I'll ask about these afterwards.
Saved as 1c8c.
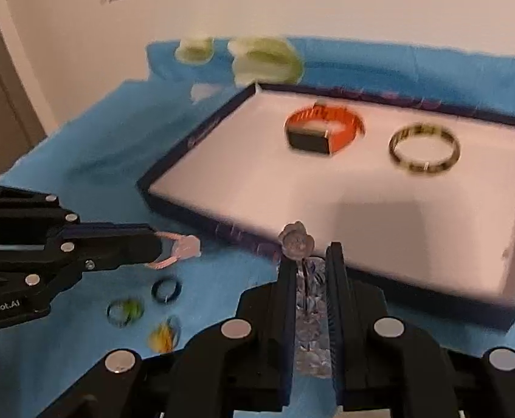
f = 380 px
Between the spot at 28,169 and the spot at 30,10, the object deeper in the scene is the spot at 30,10.
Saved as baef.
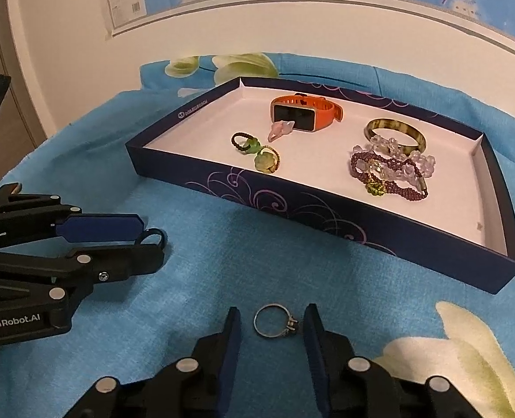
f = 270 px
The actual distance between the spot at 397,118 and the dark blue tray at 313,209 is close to 18.3 cm.
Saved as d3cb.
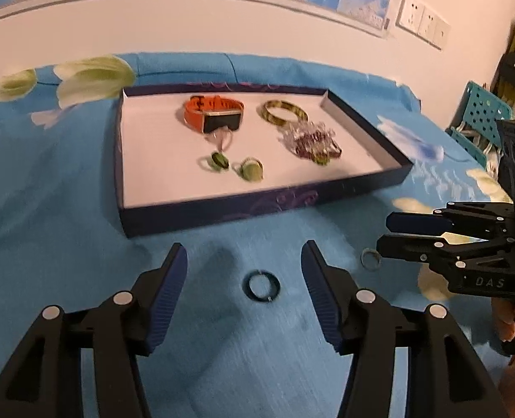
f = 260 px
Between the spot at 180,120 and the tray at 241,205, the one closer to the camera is the tray at 241,205.
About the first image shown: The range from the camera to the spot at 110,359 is 7.4 cm.
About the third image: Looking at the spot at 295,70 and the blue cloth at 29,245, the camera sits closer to the blue cloth at 29,245.
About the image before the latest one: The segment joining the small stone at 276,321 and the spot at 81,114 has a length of 101.1 cm.
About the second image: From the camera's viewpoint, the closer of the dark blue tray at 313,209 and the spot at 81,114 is the dark blue tray at 313,209.
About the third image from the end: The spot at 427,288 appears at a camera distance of 17.7 cm.
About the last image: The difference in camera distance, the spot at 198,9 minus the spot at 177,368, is 16.6 cm.
